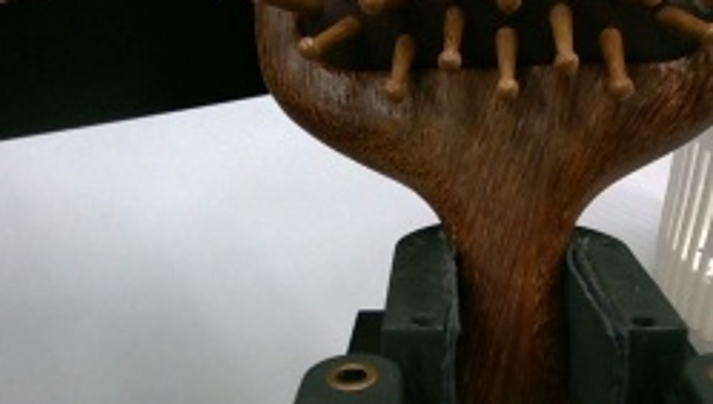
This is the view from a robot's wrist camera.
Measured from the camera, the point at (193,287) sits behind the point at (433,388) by 23.3 centimetres.
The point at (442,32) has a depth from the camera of 8.7 centimetres.
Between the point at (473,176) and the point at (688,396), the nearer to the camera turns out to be the point at (688,396).
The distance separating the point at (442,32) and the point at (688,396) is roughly 5.7 centimetres.
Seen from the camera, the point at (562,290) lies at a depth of 8.7 centimetres.
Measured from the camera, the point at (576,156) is 8.4 centimetres away.
